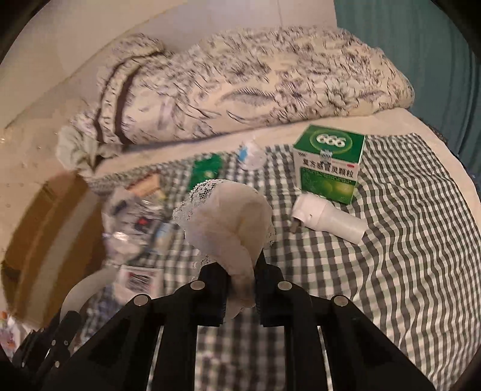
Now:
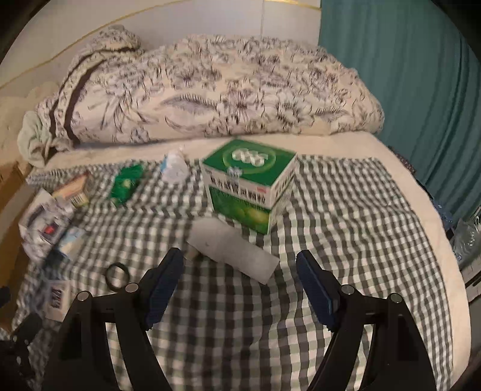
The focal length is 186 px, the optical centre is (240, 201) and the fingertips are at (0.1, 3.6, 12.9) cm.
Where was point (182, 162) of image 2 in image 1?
[260, 150]
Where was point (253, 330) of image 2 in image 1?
[357, 281]
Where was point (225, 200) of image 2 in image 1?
[314, 178]
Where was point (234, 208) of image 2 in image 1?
[323, 184]
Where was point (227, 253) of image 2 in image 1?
[327, 222]
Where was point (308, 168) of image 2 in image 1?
[366, 147]
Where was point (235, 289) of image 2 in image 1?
[335, 252]
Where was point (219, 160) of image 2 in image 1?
[309, 144]
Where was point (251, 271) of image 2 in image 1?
[347, 235]
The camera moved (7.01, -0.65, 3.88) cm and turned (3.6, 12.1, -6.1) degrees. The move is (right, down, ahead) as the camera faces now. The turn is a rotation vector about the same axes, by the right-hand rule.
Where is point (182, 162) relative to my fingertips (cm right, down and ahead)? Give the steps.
In image 1: (260, 150)
Lens distortion: too large to triangulate
Depth: about 28.5 cm
Right of the camera: about -9.3 cm
Down from the camera: about -6.3 cm
From the fingertips = (right, down, depth) - fingertips = (-9.3, -6.3, 28.5) - (0.1, 3.6, 12.9) = (-9.4, -9.9, 15.6) cm
Between the fingers? no
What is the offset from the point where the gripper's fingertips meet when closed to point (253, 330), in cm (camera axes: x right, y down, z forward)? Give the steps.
In image 1: (357, 281)
Lens distortion: too large to triangulate
Depth: about 14.1 cm
Right of the camera: about 1.2 cm
Down from the camera: about 11.9 cm
From the fingertips = (right, down, depth) - fingertips = (1.2, 11.9, 14.1) - (0.1, 3.6, 12.9) = (1.1, 8.3, 1.2) cm
Between the fingers? no
